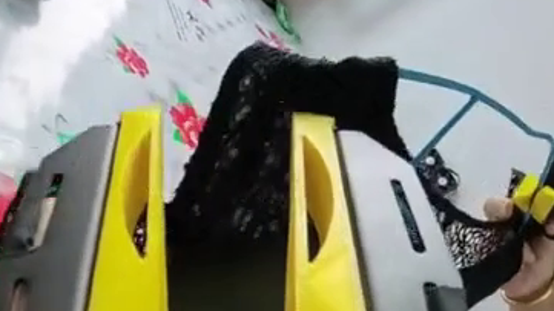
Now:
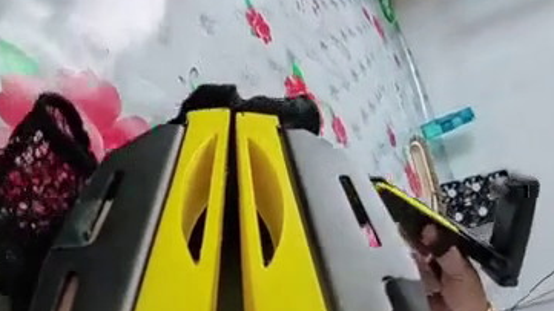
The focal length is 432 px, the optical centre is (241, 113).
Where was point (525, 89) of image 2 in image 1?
[435, 68]
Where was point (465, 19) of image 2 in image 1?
[362, 15]
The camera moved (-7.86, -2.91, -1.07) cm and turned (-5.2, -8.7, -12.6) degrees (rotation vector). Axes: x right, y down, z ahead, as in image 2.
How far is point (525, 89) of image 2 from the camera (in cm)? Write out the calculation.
Match in image 1: (435, 68)
Lens distortion: too large to triangulate
Depth by eye ≈ 163.1 cm
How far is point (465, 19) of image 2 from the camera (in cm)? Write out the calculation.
Match in image 1: (362, 15)
Lens distortion: too large to triangulate
Depth by eye ≈ 189.4 cm
